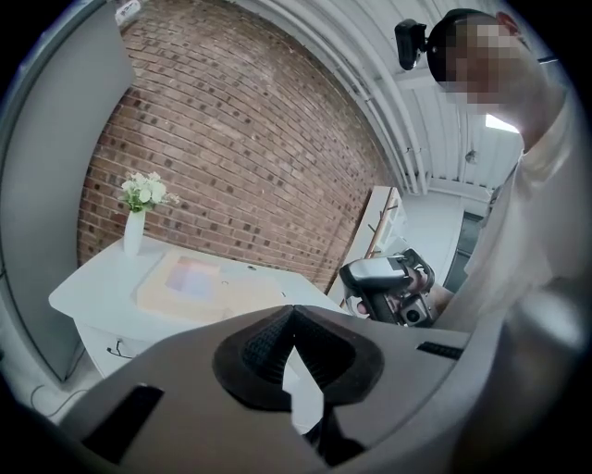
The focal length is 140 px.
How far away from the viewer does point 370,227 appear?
1.073 metres

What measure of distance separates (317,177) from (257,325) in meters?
1.133

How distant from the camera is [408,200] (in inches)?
84.20

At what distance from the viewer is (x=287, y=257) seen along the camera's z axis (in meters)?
1.111

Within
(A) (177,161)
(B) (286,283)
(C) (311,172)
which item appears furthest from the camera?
(C) (311,172)

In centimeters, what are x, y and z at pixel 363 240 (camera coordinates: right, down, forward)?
(73.2, 2.7, 138.1)

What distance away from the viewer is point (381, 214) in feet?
3.272

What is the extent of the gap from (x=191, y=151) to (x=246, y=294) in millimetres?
768

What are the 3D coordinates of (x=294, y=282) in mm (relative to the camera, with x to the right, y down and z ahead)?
(1, 308, 926)

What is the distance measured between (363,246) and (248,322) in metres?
1.490

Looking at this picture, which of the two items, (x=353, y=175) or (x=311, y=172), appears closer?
(x=311, y=172)

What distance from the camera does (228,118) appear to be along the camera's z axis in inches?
23.43

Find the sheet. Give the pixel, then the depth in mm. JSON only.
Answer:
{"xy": [192, 277], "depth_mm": 479}

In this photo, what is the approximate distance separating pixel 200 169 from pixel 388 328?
2.902 ft

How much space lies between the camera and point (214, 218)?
733mm

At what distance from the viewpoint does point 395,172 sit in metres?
1.907

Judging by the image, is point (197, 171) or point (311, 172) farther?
point (311, 172)

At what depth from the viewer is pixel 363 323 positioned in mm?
71
